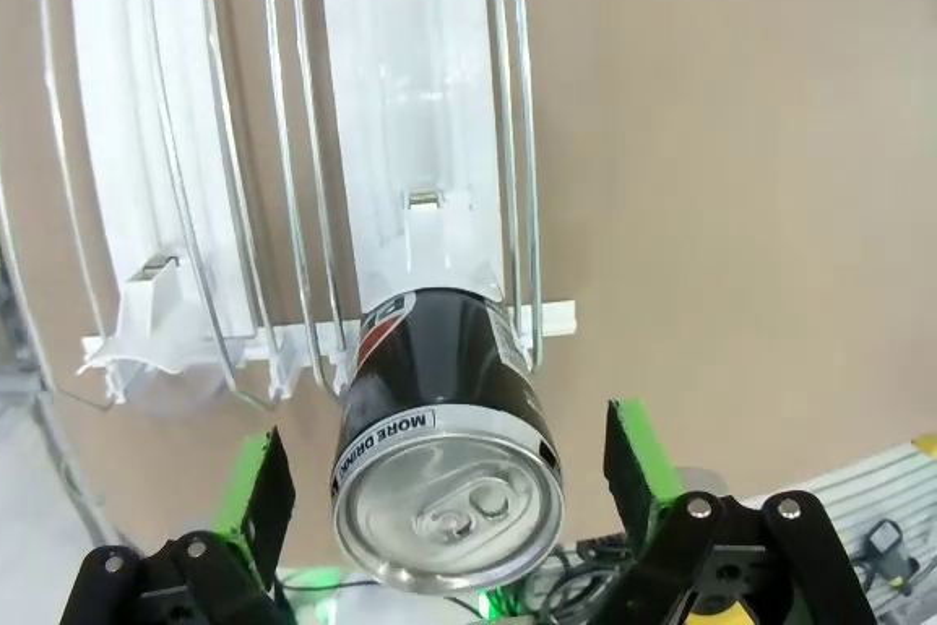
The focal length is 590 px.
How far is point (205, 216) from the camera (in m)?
0.244
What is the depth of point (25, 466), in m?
1.208
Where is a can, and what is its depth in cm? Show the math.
Position in the image: (447, 504)
Opposite edges: (340, 441), (551, 441)
Size in pixels = 551 - 340 = 211 px
Actual size: about 4.9 cm
Distance = focal length * actual size / size in pixels = 590 * 4.9 / 211 = 13.7 cm
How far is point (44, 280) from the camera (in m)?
0.258
